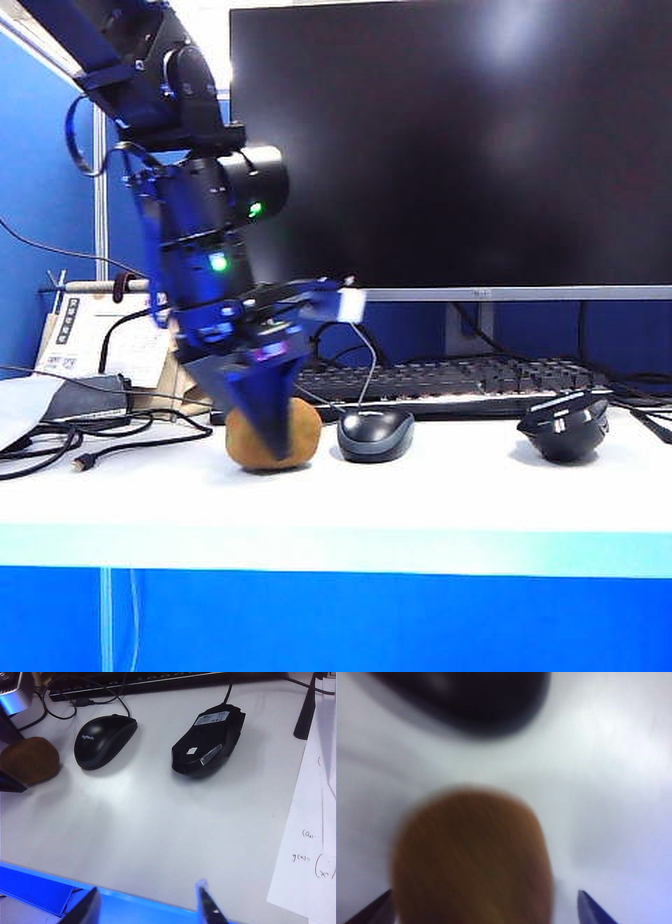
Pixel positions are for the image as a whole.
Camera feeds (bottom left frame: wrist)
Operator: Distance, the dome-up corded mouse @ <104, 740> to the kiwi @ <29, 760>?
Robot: 9.8 centimetres.
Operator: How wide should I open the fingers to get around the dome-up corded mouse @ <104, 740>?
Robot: 5.9 centimetres.
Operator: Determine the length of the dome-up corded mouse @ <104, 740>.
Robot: 9.9 centimetres.
